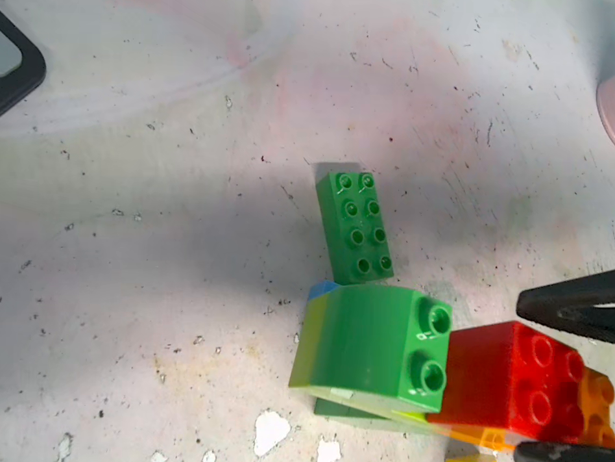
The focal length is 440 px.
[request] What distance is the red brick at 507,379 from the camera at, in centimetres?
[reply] Along the camera's viewing axis, the red brick at 507,379 is 11.6 centimetres out.
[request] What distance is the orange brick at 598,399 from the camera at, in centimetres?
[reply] Along the camera's viewing axis, the orange brick at 598,399 is 12.6 centimetres out.
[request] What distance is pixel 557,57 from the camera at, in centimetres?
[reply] Along the camera's viewing axis, pixel 557,57 is 44.8 centimetres out.
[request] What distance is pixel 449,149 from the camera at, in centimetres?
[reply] Along the camera's viewing axis, pixel 449,149 is 33.8 centimetres out.
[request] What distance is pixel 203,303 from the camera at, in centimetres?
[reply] Along the camera's viewing axis, pixel 203,303 is 23.0 centimetres out.
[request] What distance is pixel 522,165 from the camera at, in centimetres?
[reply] Along the camera's viewing axis, pixel 522,165 is 37.2 centimetres out.
